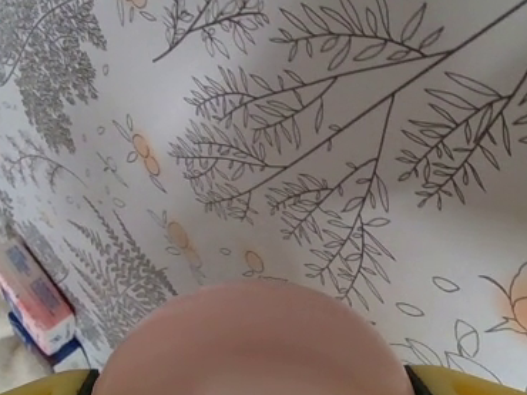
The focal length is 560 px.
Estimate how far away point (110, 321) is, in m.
0.339
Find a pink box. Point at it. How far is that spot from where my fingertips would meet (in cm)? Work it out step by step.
Where the fingertips would meet: at (251, 394), depth ~ 9.3 cm
Pink box: at (33, 297), depth ~ 38.7 cm
Forward = object depth - fingertip depth = 38.7 - 9.3 = 29.4 cm
Right of the fingertips ~ -14.9 cm
Down from the fingertips ~ 4.5 cm
Total distance = sqrt(forward**2 + right**2 + down**2) = sqrt(29.4**2 + (-14.9)**2 + 4.5**2) = 33.3 cm
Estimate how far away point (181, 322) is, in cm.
7.9
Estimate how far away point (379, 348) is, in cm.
8.0
